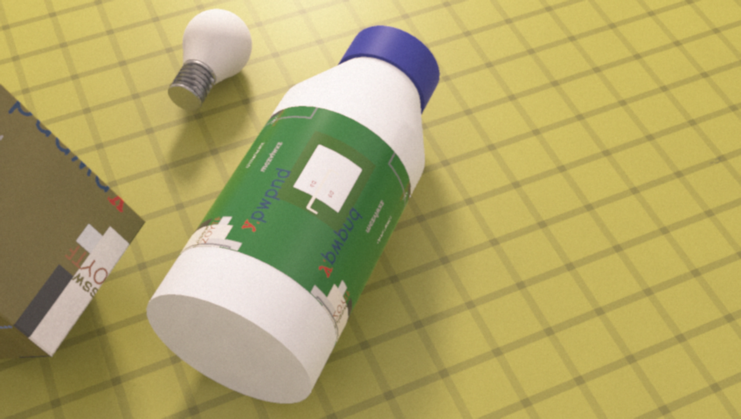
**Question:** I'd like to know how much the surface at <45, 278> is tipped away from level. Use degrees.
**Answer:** 50°

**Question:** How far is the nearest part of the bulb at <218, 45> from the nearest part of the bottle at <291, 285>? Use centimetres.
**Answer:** 3.2 centimeters

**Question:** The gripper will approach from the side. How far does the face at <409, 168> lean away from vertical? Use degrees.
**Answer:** 19°

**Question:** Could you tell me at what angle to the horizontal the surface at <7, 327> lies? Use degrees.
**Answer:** 90°

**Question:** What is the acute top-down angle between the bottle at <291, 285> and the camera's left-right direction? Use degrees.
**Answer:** 67°

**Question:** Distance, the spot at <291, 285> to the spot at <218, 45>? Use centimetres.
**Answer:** 11.2 centimeters

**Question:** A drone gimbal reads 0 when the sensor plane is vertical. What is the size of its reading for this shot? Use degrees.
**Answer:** 54°

